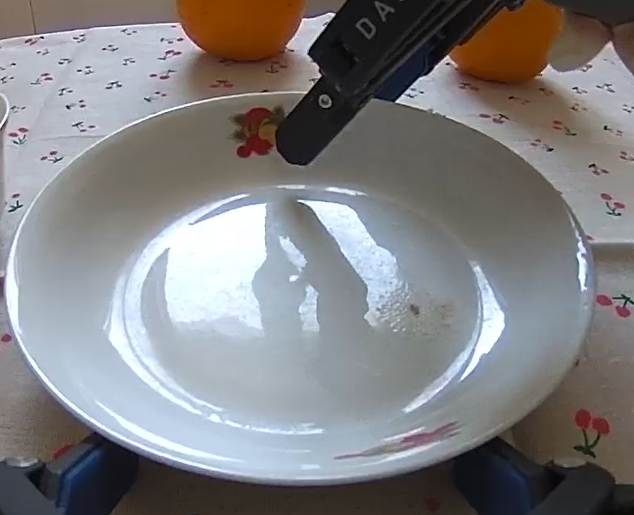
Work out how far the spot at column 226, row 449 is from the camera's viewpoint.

Around 13.8 cm

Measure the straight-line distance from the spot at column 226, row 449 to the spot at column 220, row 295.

Around 7.0 cm

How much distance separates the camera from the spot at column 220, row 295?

Around 19.8 cm

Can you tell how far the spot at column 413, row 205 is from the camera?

Around 23.5 cm

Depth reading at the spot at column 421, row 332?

Around 18.6 cm

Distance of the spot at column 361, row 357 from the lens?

Around 17.9 cm

